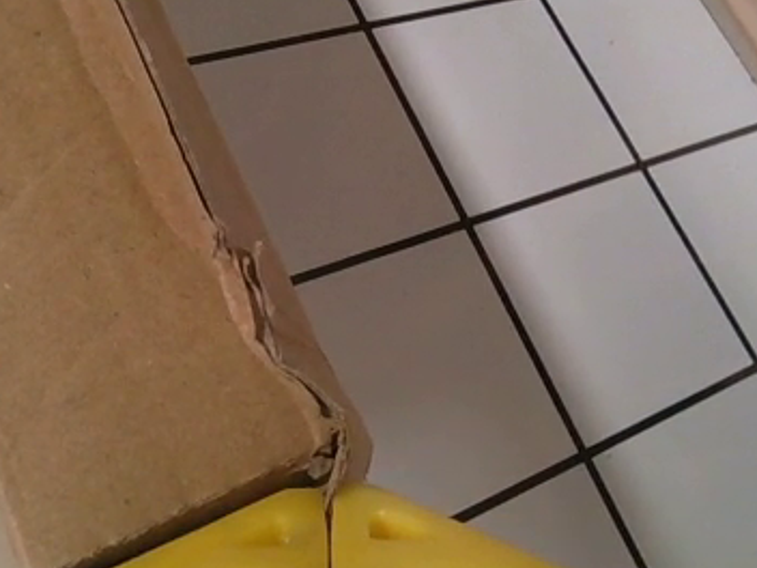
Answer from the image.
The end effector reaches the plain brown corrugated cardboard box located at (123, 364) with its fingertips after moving 25 mm left, 10 mm up and 17 mm forward.
